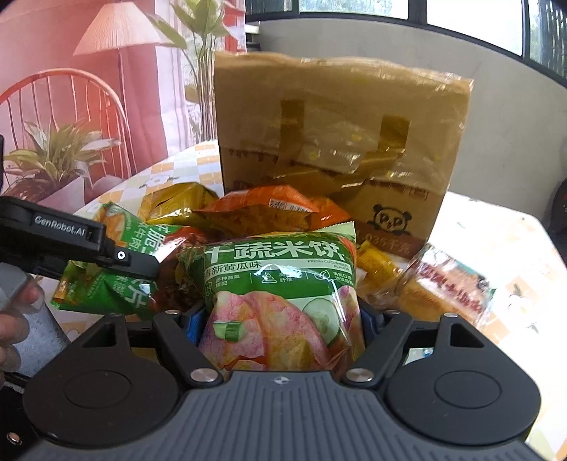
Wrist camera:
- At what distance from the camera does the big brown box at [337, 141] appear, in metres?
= 0.260
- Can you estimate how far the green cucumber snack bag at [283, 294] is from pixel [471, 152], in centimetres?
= 159.2
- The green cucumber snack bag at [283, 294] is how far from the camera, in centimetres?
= 10.7
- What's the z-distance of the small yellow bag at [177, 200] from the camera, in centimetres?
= 28.4
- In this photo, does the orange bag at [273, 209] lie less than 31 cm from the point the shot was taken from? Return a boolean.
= True
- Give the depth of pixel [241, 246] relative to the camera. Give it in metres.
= 0.125
